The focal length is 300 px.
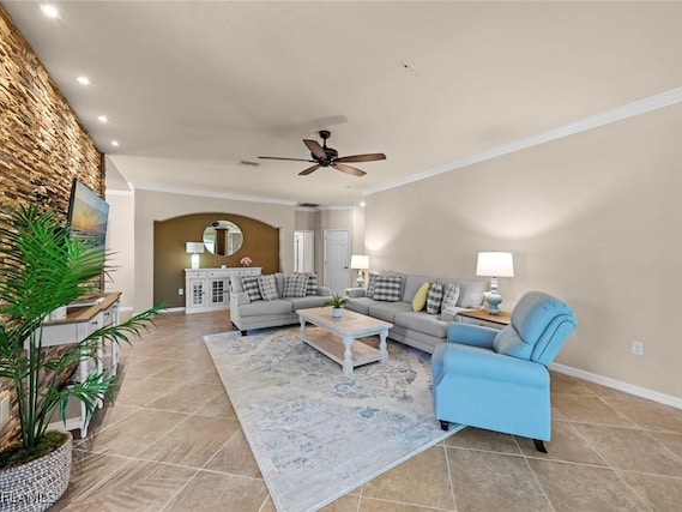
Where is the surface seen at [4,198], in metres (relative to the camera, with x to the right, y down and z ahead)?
(-1.94, -0.33, 1.86)

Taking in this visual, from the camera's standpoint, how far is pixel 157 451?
2.00m

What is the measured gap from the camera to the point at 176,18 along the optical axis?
1.82 meters

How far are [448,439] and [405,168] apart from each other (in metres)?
3.83

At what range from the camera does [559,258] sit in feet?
10.5

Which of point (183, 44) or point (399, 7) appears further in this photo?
point (183, 44)

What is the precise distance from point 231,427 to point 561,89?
3701 mm

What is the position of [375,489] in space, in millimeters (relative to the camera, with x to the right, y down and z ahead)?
(194, 1264, 1627)

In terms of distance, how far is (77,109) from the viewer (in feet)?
9.97

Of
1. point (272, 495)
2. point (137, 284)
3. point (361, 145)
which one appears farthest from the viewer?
point (137, 284)

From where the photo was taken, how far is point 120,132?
357 centimetres

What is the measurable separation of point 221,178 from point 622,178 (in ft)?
18.5

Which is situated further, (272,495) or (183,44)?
(183,44)

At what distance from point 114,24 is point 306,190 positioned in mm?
4533

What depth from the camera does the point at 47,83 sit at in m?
2.44

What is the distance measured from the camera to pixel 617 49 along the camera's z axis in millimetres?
1910

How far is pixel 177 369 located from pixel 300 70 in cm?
318

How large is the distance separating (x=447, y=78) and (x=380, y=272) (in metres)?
3.63

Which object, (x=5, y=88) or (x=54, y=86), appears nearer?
(x=5, y=88)

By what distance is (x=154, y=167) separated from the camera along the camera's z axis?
499 centimetres

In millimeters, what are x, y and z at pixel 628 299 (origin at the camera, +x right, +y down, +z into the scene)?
(2691, 403, 2674)

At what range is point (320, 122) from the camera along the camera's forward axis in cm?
317

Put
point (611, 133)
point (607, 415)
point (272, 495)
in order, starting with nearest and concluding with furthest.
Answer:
point (272, 495) → point (607, 415) → point (611, 133)
